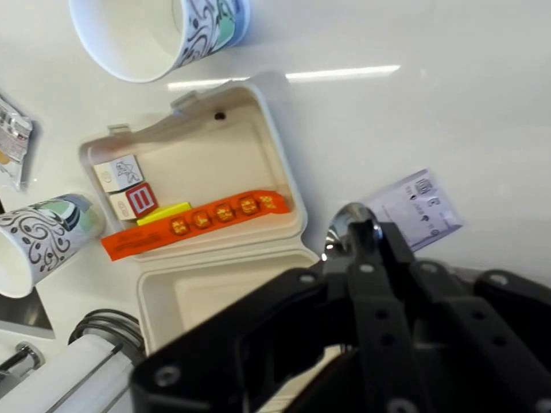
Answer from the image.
<question>Could you tell me how far apart the silver spoon at (338,232) and the orange packet at (200,221) really are? A rough figure will do.</question>
<answer>about 28 centimetres</answer>
<question>How far is the surface at (408,209) from where the picture was taken? A rough figure will do.</question>
<answer>about 35 centimetres</answer>
<question>how far the food pack at (224,213) from the sachet at (418,209)
A rough figure will do.</question>
<answer>about 18 centimetres</answer>
<question>Looking at this photo, what's the depth of the sachet at (418,209)? A rough figure will do.</question>
<answer>about 35 centimetres</answer>
<question>Along the viewing direction, how far away is the food pack at (224,213)? A rough figure will do.</question>
<answer>about 42 centimetres</answer>
